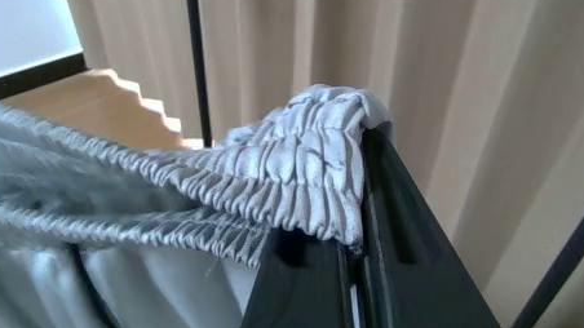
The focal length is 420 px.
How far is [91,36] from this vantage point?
4.776ft

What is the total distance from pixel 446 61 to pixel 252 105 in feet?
1.89

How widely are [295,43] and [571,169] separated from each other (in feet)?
1.76

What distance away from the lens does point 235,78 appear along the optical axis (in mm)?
1094

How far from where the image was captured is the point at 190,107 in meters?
1.30

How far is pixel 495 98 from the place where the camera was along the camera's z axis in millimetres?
643

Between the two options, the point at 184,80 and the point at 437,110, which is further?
the point at 184,80

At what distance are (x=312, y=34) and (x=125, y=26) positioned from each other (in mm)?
733

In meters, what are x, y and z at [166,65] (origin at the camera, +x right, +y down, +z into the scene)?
(-0.356, -0.282, 1.207)

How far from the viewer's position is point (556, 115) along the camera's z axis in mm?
585

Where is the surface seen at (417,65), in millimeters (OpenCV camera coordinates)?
(208, -163, 678)

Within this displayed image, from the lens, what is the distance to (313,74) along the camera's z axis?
2.799 ft

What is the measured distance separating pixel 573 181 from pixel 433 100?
0.798 feet

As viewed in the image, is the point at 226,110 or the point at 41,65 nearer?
the point at 226,110

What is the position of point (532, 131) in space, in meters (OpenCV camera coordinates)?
(0.370, -0.051, 0.624)

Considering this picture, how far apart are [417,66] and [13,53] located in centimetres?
181.5

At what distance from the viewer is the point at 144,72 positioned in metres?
1.36

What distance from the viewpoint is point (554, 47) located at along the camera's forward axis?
546mm

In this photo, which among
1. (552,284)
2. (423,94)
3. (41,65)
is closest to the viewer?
(552,284)

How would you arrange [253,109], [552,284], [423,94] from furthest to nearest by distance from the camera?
[253,109]
[423,94]
[552,284]

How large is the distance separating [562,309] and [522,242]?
0.14m

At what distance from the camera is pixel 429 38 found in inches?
25.13

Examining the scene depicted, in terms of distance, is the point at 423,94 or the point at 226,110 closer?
the point at 423,94
